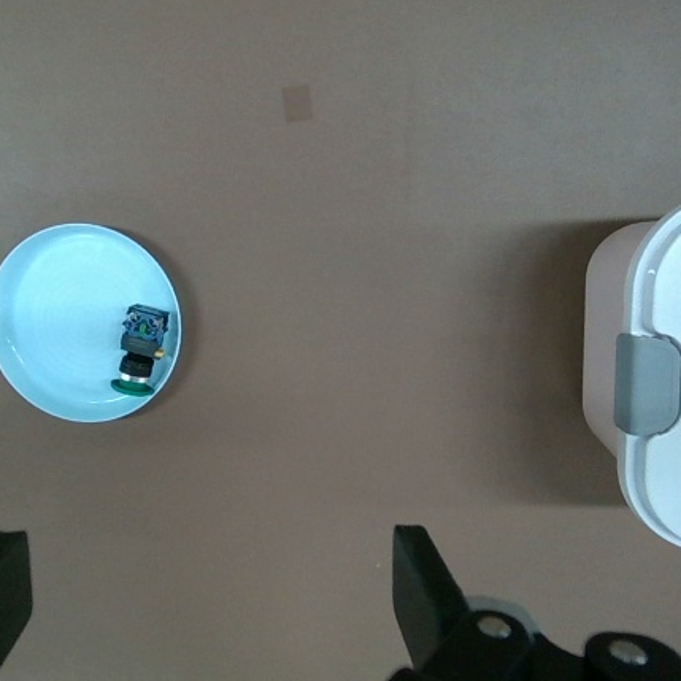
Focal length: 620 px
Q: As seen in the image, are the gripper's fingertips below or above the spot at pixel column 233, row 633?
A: In the image, the gripper's fingertips are above the spot at pixel column 233, row 633.
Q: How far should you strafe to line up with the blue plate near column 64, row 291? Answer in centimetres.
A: Best guess: 16.8 cm left.
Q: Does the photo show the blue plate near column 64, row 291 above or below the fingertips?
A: In the photo, the blue plate near column 64, row 291 is above the fingertips.
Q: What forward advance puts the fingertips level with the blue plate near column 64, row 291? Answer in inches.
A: Something like 16.3 in.
